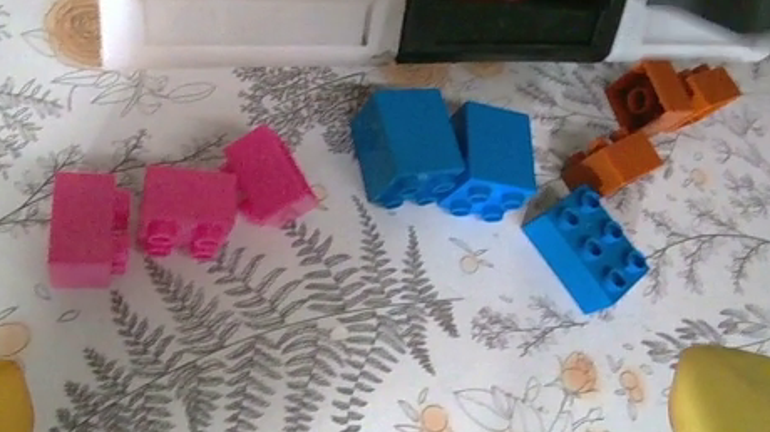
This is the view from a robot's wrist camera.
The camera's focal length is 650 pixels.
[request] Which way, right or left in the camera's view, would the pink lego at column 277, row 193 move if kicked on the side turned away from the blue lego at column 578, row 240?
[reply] right
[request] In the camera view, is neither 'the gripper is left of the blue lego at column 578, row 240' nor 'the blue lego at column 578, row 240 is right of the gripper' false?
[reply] yes
